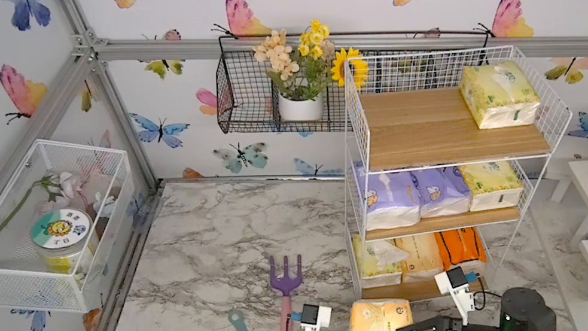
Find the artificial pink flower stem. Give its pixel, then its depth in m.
(61, 188), 0.765 m
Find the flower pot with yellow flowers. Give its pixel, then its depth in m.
(298, 70), 0.867 m
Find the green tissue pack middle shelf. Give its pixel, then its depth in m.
(499, 185), 0.802 m
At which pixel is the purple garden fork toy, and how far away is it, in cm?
(286, 284), 102.6 cm
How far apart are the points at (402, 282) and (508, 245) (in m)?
0.294
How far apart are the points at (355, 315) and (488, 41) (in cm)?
62.1
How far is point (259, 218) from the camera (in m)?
1.157
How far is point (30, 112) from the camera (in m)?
0.807
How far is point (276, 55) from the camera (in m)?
0.843
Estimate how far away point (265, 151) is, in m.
1.213
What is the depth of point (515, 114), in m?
0.716
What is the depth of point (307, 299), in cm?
100.6
